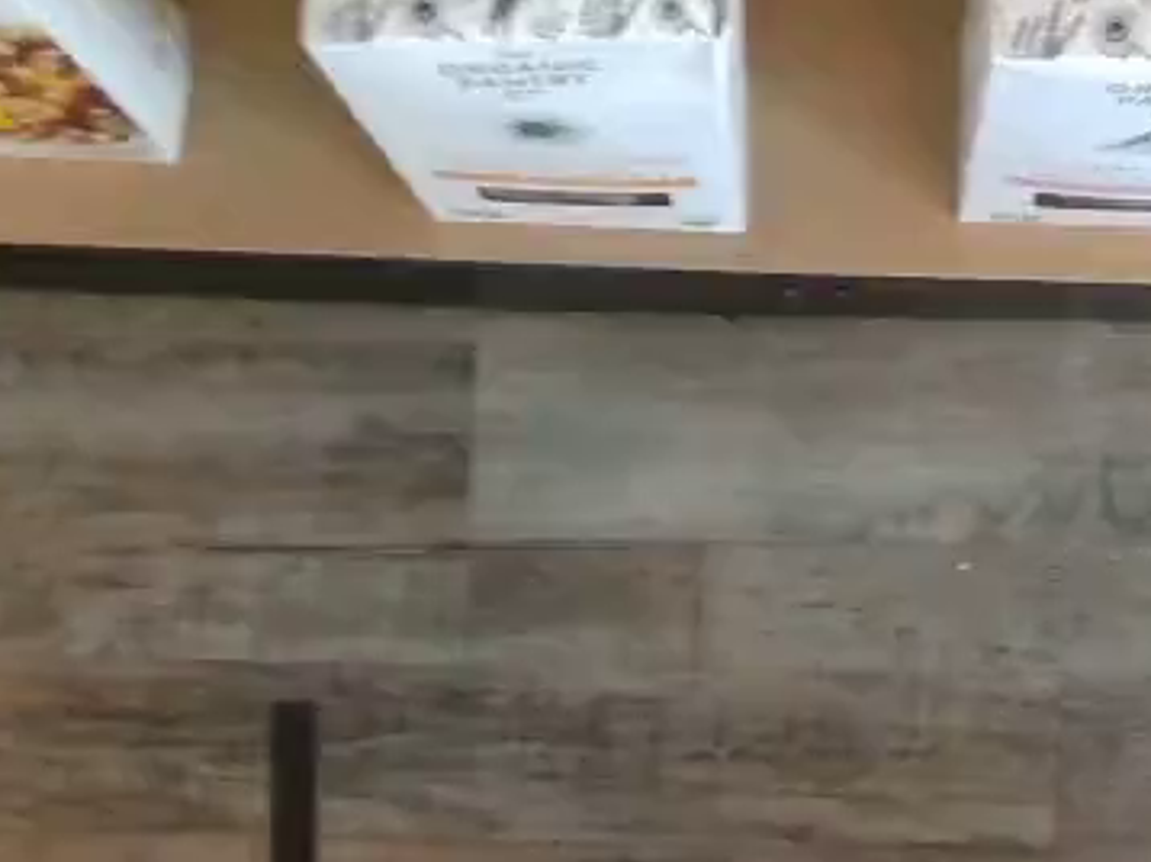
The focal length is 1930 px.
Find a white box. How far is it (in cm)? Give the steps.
Position in the image: (532, 46)
Edge pixels: (316, 59), (741, 59)
Apparent span = 741 - 316 = 425 px
Real span ≈ 12.5 cm
Depth = focal length * real span / apparent span = 1930 * 12.5 / 425 = 56.8 cm
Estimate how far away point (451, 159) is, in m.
0.66
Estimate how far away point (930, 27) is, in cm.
74.5
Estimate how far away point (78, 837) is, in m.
0.81
